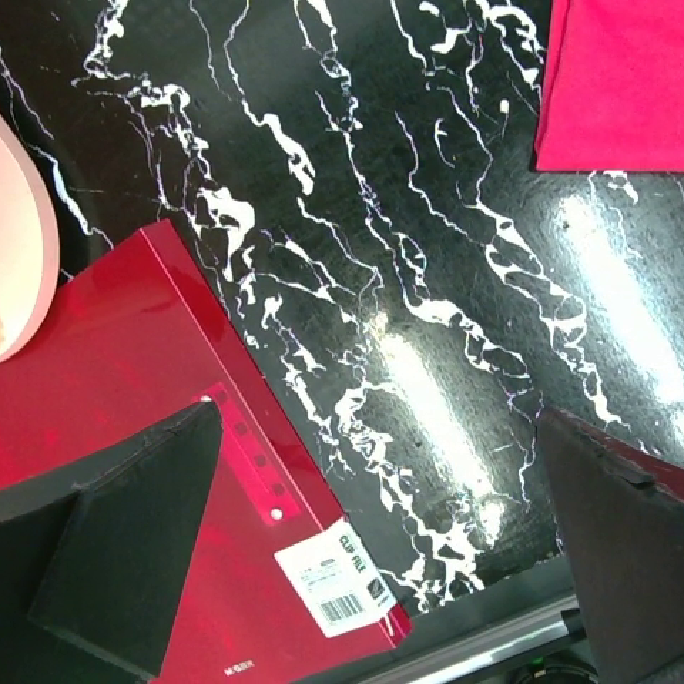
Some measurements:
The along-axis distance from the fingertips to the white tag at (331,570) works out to 4.1 cm.
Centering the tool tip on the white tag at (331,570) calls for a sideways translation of 3.4 cm to the left.
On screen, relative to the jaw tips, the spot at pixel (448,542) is lower.
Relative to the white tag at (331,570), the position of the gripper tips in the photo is higher.
